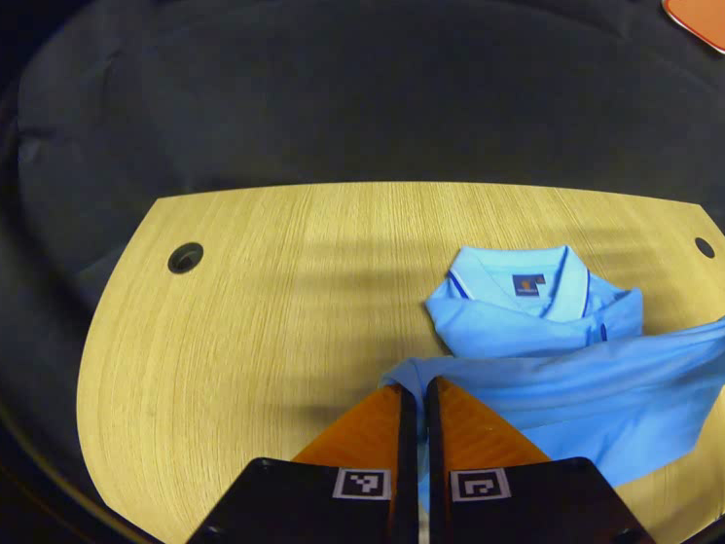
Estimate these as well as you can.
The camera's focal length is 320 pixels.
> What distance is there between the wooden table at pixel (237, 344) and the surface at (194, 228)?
10.2 inches
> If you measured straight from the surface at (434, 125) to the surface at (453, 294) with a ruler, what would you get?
9.7 inches
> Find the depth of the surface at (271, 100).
13.1 inches
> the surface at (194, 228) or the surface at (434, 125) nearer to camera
the surface at (434, 125)
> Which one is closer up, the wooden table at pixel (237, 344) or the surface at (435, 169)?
the wooden table at pixel (237, 344)
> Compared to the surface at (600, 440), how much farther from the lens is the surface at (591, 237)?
7.9 inches
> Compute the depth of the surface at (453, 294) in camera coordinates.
12.5 inches
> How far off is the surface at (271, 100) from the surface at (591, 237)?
19.2 inches
